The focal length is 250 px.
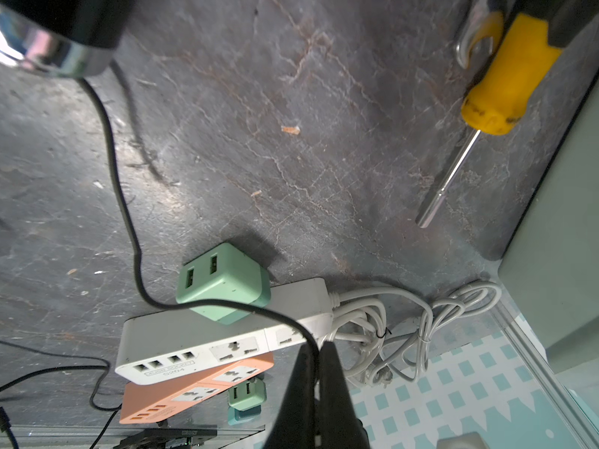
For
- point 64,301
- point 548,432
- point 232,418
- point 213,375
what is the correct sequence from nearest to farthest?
point 64,301 < point 213,375 < point 232,418 < point 548,432

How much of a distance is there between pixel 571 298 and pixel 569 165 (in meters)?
0.10

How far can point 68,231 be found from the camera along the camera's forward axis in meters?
0.13

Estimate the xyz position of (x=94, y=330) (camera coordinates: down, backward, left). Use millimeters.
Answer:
(74, -199, 152)

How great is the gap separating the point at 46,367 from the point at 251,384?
22.0 centimetres

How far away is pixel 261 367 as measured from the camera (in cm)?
25.4

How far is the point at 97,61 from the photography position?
0.07 m

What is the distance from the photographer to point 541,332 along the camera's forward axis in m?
0.24

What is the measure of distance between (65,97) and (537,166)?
0.28 m

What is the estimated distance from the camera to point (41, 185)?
0.374ft

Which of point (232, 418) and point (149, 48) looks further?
point (232, 418)

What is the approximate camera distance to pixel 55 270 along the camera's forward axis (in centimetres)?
14.9

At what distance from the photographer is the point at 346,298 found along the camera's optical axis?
24.2 centimetres

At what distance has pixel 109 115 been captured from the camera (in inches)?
3.94

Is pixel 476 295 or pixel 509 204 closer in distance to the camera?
pixel 509 204

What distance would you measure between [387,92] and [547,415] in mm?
850

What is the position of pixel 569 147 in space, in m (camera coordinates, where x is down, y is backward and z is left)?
(-0.049, -0.155, -0.181)

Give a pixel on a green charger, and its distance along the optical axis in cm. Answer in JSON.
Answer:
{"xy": [224, 283], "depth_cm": 15.1}
